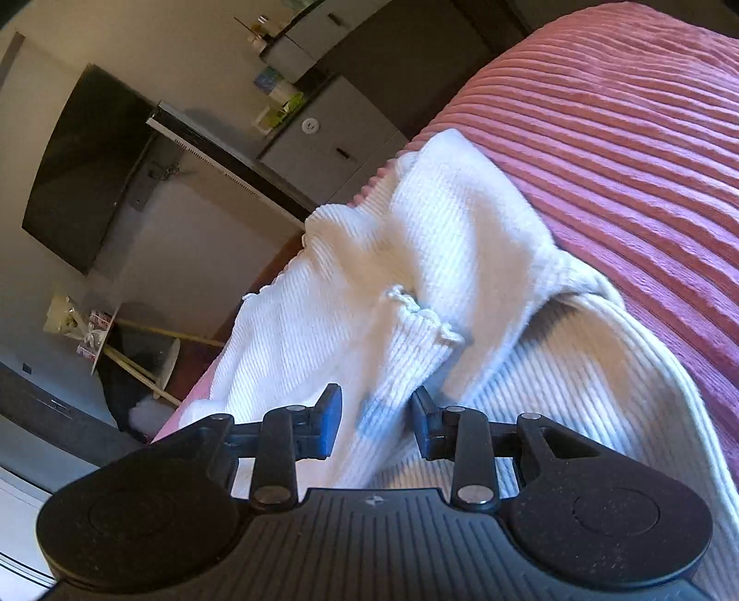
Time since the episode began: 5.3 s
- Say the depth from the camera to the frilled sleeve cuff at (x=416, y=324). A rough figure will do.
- 137 mm
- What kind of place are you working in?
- It looks like a bedroom.
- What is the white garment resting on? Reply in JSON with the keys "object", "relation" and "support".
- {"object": "white garment", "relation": "on", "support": "pink ribbed bed cover"}
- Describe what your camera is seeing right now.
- A black gripper with two blue-tipped fingers is reaching toward a crumpled piece of white ribbed clothing, with furniture and a dark wall-mounted screen in the tilted background.
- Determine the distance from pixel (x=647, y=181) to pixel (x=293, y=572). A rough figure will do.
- 188 mm
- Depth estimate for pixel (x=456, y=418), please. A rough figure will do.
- 96 mm
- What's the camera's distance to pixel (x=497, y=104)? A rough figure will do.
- 222 mm
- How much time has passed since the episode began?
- 5.3 seconds have passed since the episode began.
